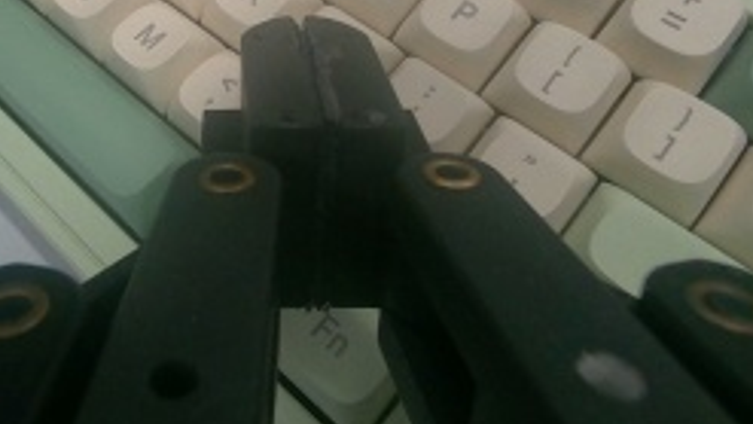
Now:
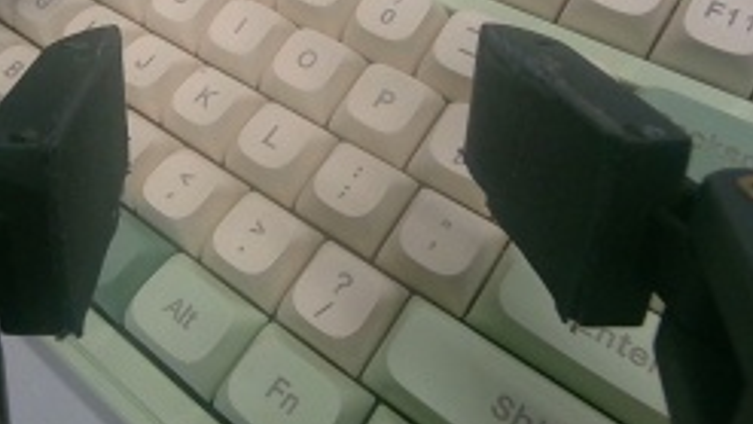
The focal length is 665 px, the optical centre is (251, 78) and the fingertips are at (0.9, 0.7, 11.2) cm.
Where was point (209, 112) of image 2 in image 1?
[258, 11]
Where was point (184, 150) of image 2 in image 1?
[226, 53]
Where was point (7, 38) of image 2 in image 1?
out of view
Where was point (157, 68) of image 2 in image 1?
out of view
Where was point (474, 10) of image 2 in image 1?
out of view
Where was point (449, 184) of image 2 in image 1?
[534, 115]
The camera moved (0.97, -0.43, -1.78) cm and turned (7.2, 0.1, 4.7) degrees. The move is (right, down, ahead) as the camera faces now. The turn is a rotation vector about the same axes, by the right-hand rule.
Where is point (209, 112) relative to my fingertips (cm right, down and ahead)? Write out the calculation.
Match in image 1: (258, 11)
Lens distortion: small
Corrected for the turn = (258, 11) rotated by (-7.2, -0.1, -4.7) degrees = (255, 94)
Shift in x = 255 - 209 = 46 px
Pixels from centre = 255 - 251 = 4 px
Depth = (focal length · move right - pixels from centre · move ahead) / shift = (665 · 0.97 - 4 · (-1.78)) / 46 = (645.05 - (-7.12)) / 46 = 652.17 / 46 = 14.2 cm
Right of the camera = (x - centre x) · depth / focal length = (209 - 251) · 14.2 / 665 = -0.9 cm
Down from the camera = (y - centre y) · depth / focal length = (112 - 78) · 14.2 / 665 = 0.7 cm
From the fingertips = (right, down, depth) - fingertips = (-0.9, 0.7, 14.2) - (0.9, 0.7, 11.2) = (-1.8, 0.0, 3.0) cm
Would closing now pinch that exact spot? no
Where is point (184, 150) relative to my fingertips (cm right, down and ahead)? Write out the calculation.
Match in image 1: (226, 53)
Lens distortion: small
Corrected for the turn = (226, 53) rotated by (-7.2, -0.1, -4.7) degrees = (226, 139)
Shift in x = 226 - 184 = 42 px
Pixels from centre = 226 - 251 = -25 px
Depth = (focal length · move right - pixels from centre · move ahead) / shift = (665 · 0.97 - (-25) · (-1.78)) / 42 = (645.05 - 44.5) / 42 = 600.55 / 42 = 14.3 cm
Right of the camera = (x - centre x) · depth / focal length = (184 - 251) · 14.3 / 665 = -1.4 cm
Down from the camera = (y - centre y) · depth / focal length = (150 - 78) · 14.3 / 665 = 1.5 cm
From the fingertips = (right, down, depth) - fingertips = (-1.4, 1.5, 14.3) - (0.9, 0.7, 11.2) = (-2.3, 0.8, 3.1) cm
Would closing now pinch that exact spot? no
